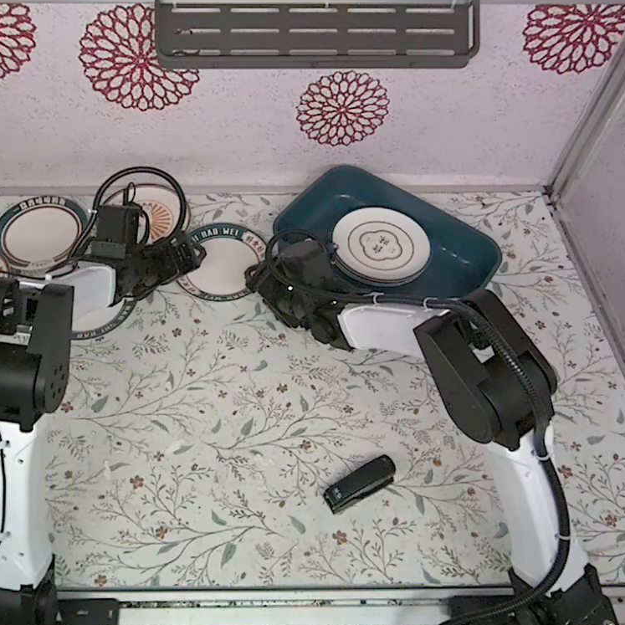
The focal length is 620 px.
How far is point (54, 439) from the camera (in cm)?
91.8
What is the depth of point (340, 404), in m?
0.954
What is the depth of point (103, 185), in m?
0.892
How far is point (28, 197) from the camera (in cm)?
122.1
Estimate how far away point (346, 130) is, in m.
1.202
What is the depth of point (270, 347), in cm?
102.1
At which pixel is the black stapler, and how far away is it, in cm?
(384, 467), 84.9 cm
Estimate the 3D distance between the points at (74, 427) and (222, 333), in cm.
27.3
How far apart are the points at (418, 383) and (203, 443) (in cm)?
34.8
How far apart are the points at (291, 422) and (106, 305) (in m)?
0.338
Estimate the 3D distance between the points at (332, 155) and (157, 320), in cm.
48.8
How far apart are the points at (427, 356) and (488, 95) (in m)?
0.696
